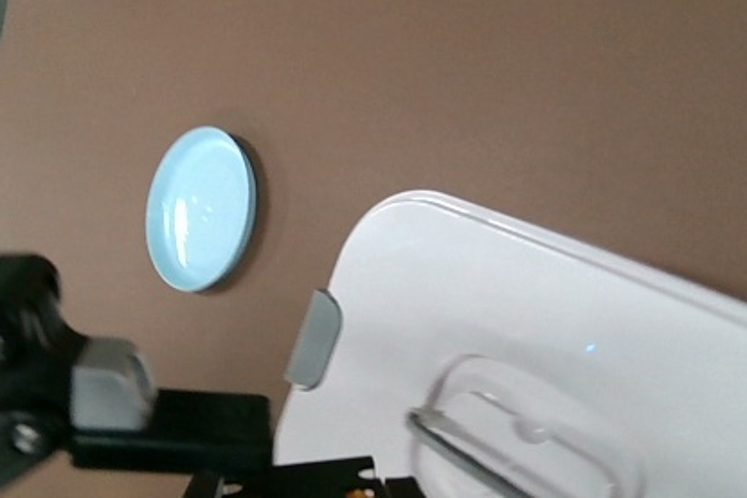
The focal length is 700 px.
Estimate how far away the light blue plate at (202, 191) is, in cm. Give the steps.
True size ≈ 18.2 cm
Opposite edges: (201, 128), (201, 288)
Size in pixels = 288 − 128 = 160 px
Depth = focal length × true size / size in pixels = 700 × 18.2 / 160 = 79.6 cm
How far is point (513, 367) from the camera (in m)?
0.37
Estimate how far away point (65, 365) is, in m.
0.19
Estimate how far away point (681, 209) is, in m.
0.47
